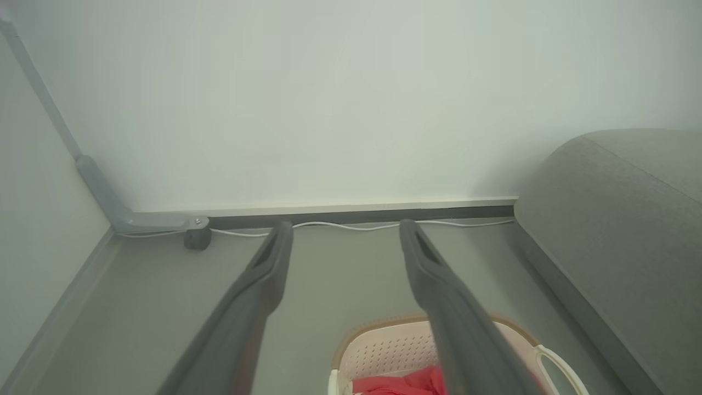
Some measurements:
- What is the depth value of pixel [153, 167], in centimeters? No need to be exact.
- 58 centimeters
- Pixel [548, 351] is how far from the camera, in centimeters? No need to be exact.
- 34 centimeters
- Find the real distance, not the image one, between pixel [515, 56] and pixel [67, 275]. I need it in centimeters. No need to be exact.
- 97 centimeters
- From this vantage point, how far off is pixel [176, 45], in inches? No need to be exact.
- 17 inches
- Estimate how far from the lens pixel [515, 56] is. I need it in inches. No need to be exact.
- 21 inches
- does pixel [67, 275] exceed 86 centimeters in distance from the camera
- no
